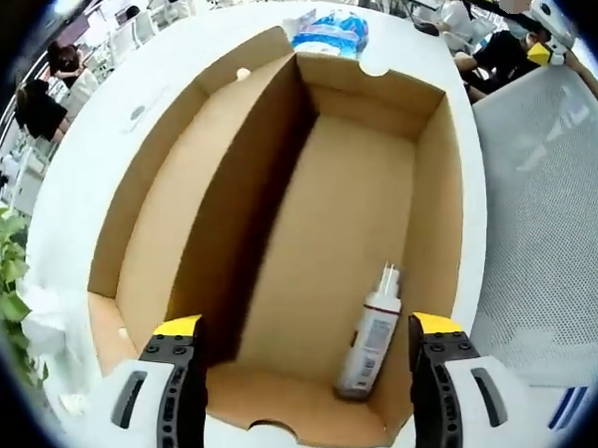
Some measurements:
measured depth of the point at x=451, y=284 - 9.3 cm
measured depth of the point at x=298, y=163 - 21.7 cm
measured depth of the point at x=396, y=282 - 15.8 cm
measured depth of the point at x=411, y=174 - 20.8 cm
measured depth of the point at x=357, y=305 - 17.6 cm
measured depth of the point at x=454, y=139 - 11.9 cm
